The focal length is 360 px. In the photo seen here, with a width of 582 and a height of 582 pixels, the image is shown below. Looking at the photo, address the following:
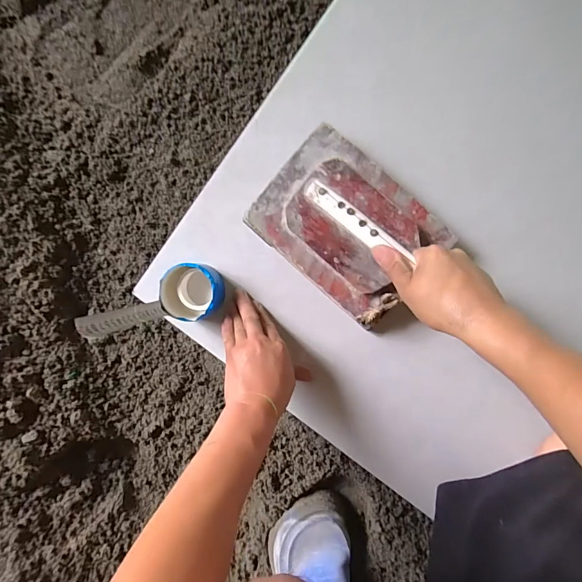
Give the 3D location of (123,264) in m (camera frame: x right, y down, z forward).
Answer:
(-0.233, -0.036, 0.517)

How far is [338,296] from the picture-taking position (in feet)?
1.476

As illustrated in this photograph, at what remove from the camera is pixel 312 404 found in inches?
19.50

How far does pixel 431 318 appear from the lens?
1.147 feet

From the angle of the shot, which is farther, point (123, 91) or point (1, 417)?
point (123, 91)

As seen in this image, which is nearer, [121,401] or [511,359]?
[511,359]

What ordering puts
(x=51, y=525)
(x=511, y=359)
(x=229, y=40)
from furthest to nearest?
(x=51, y=525), (x=229, y=40), (x=511, y=359)

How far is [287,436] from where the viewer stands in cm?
50.9

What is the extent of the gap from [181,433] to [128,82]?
0.520 m

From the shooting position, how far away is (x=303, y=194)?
43.2cm

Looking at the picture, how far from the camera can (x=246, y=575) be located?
0.542 m

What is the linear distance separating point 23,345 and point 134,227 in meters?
0.215

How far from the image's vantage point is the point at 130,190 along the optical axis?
511 millimetres

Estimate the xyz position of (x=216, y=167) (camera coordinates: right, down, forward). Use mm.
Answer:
(-100, -167, 501)

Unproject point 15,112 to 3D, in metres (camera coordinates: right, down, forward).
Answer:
(-0.392, -0.255, 0.541)

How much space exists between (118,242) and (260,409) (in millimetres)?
312

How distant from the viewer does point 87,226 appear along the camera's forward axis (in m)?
0.516

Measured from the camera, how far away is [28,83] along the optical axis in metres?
0.559

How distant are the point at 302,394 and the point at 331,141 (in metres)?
0.328

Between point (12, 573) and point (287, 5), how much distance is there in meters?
0.833

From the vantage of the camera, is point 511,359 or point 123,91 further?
point 123,91

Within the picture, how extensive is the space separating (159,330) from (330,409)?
262 millimetres

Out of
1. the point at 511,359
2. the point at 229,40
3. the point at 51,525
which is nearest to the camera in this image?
the point at 511,359
